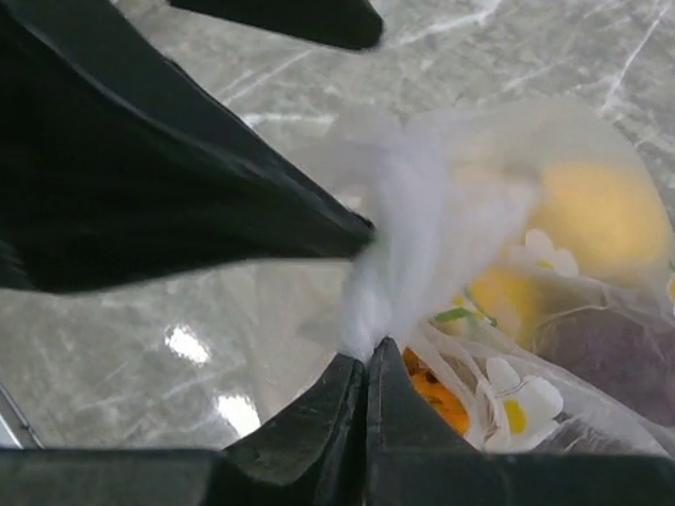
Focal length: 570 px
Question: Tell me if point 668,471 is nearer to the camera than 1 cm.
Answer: No

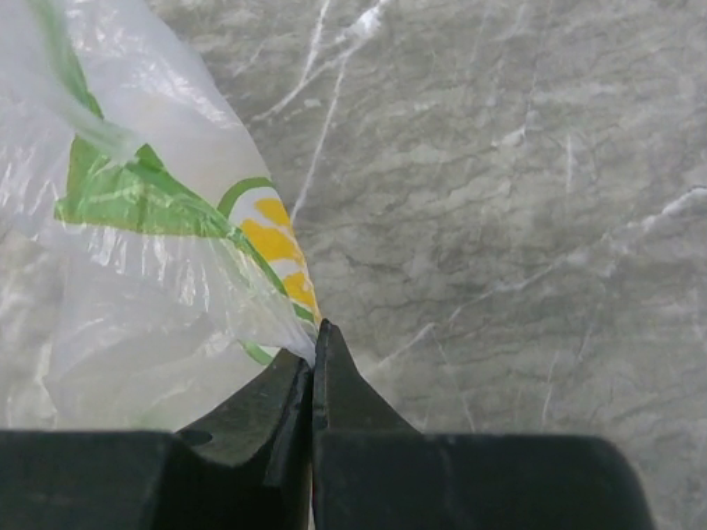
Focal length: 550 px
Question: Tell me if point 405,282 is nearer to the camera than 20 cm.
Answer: No

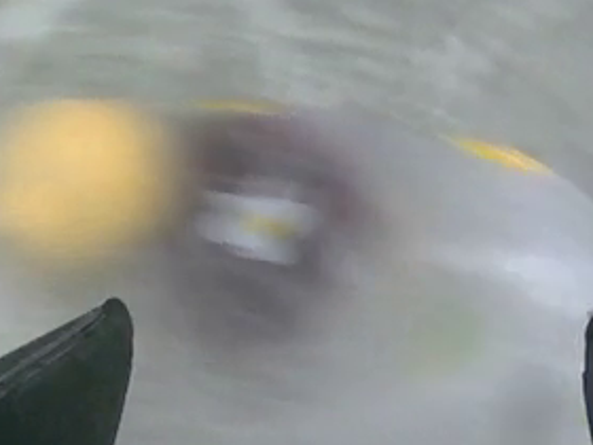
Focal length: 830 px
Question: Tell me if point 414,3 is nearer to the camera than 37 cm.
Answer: No

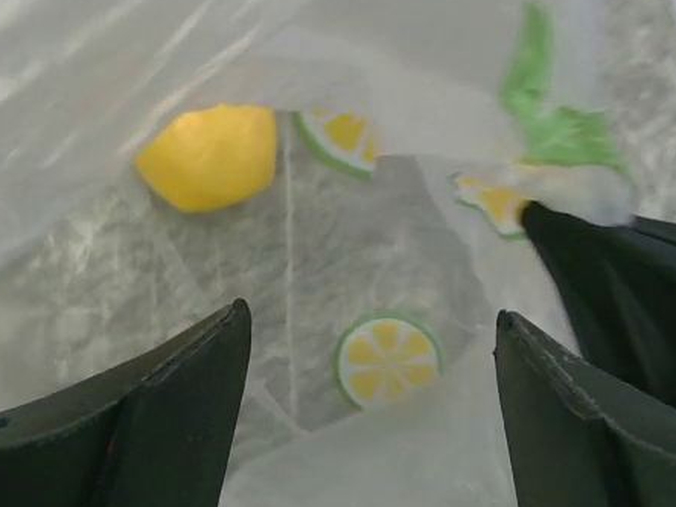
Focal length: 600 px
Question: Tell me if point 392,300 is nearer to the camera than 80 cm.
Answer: Yes

